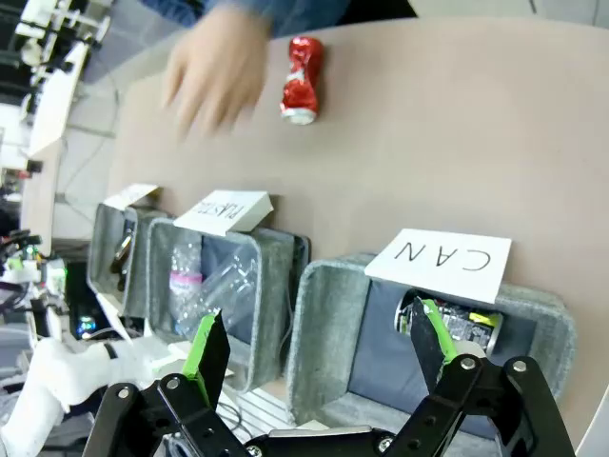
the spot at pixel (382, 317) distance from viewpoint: 391 mm
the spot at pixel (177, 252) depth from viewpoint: 582 mm
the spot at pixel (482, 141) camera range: 311 mm
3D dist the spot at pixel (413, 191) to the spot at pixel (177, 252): 406 mm
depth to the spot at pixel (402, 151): 382 mm
